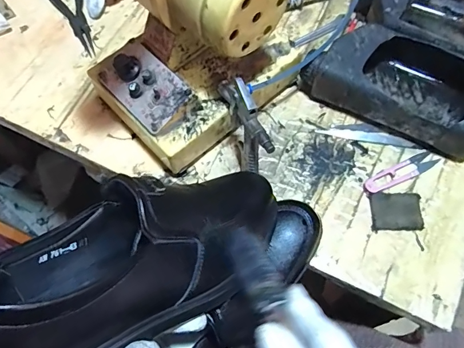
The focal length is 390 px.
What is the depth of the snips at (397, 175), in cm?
46.4
